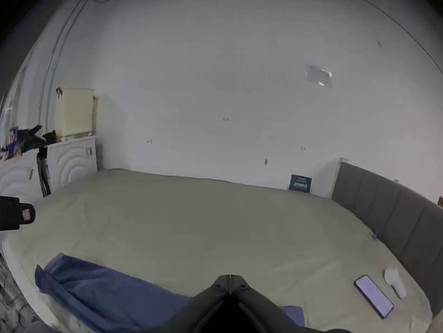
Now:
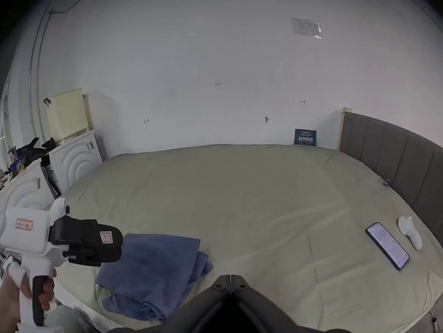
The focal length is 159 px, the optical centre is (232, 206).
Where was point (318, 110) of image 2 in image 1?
[316, 159]
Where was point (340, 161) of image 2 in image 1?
[332, 211]
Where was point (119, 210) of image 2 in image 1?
[108, 232]
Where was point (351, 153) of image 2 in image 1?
[343, 203]
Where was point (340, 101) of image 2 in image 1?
[337, 151]
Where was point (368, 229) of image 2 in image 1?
[356, 282]
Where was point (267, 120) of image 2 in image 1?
[266, 163]
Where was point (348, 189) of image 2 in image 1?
[339, 241]
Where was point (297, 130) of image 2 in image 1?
[293, 176]
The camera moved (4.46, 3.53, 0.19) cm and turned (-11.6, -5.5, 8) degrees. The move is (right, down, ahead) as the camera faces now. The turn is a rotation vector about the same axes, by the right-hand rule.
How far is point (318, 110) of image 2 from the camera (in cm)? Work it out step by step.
Same point in image 1: (316, 159)
Lens distortion: too large to triangulate
Depth by eye ≈ 92.4 cm
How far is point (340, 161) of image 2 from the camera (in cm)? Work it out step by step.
Same point in image 1: (332, 211)
Lens distortion: too large to triangulate
Depth by eye ≈ 73.0 cm
